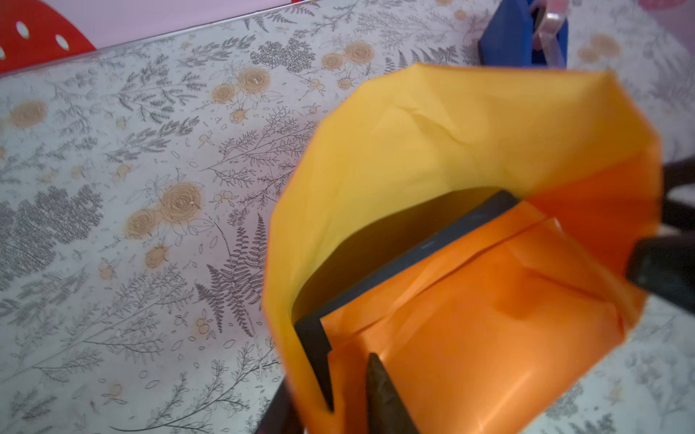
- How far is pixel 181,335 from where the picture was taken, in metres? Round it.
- roughly 0.21 m
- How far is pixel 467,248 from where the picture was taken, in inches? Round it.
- roughly 4 in
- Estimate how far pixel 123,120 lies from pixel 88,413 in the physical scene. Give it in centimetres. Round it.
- roughly 27 cm
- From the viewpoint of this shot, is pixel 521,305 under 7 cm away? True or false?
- false
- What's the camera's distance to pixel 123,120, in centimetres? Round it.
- roughly 28 cm
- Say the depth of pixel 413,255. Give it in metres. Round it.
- roughly 0.11 m
